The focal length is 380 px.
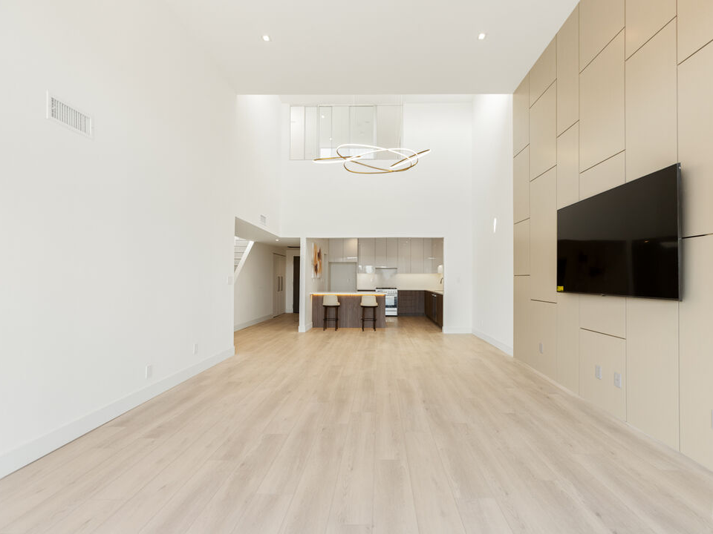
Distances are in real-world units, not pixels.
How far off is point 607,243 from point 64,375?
4.25 meters

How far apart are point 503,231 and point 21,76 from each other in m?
5.96

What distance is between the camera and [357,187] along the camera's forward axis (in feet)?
29.6

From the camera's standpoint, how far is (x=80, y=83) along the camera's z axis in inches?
116

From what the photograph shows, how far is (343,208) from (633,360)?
6935 millimetres

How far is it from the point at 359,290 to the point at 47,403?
1004 cm

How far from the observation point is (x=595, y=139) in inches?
136

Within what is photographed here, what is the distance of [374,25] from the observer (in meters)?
4.13

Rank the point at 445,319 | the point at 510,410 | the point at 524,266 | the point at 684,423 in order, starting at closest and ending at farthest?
the point at 684,423
the point at 510,410
the point at 524,266
the point at 445,319

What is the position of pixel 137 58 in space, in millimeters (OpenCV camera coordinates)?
(-2003, -1909, 3617)

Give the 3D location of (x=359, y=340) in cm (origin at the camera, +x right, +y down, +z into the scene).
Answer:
(8, 145, 752)

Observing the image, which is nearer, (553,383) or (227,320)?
(553,383)

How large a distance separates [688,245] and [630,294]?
0.55 metres

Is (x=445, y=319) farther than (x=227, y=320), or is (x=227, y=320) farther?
(x=445, y=319)

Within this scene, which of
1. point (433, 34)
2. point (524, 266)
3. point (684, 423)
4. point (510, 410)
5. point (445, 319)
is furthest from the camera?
point (445, 319)

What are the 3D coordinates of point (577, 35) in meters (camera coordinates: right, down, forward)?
(2.24, -2.34, 3.78)

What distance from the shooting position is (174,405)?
365 centimetres

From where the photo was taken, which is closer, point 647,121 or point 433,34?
point 647,121

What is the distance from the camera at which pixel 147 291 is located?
147 inches

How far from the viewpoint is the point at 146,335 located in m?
3.76

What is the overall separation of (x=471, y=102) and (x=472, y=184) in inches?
74.2

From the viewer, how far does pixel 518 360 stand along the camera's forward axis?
5493mm

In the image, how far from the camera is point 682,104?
2417 mm
